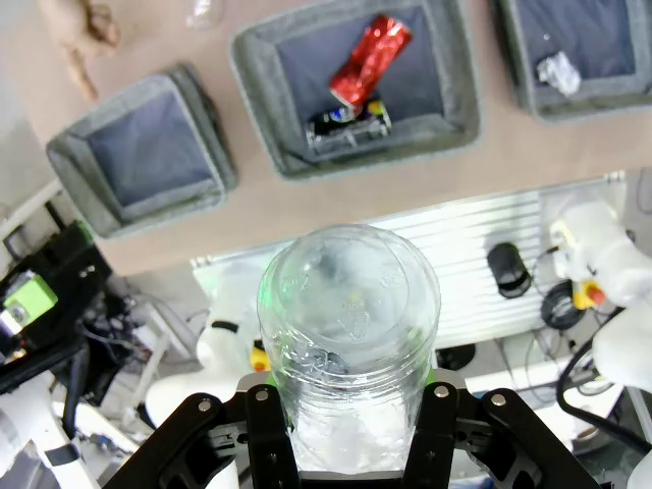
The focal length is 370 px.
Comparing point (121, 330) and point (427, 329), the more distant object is point (121, 330).
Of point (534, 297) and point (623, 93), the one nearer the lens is point (623, 93).
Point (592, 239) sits 59.9 centimetres from the camera.
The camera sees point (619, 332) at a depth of 43.4 centimetres.
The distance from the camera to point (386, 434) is 12.2 centimetres.
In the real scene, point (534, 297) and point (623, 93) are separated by 59.1 centimetres, point to point.
